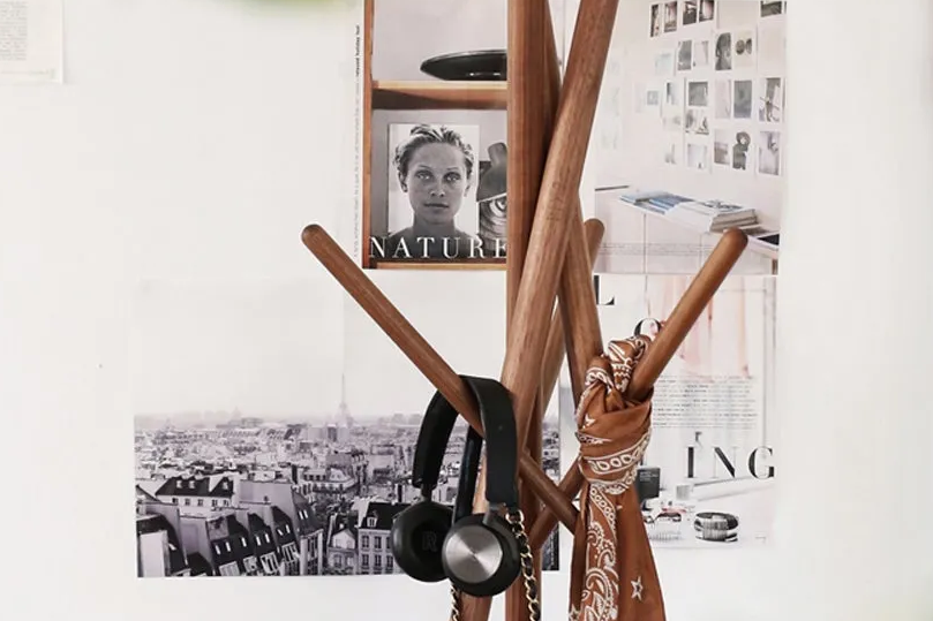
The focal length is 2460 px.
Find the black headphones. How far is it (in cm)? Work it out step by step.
Position in the image: (457, 525)
Edge pixels: (454, 584), (479, 376)
Size in pixels = √((479 - 454)² + (584 - 376)²) = 209 px
Physical size ≈ 17.7 cm
Distance = focal length · physical size / size in pixels = 2460 · 17.7 / 209 = 208.3 cm
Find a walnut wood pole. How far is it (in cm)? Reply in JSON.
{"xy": [592, 58], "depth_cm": 211.8}
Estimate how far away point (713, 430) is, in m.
2.78
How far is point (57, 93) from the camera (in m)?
2.74
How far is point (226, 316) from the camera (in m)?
2.75
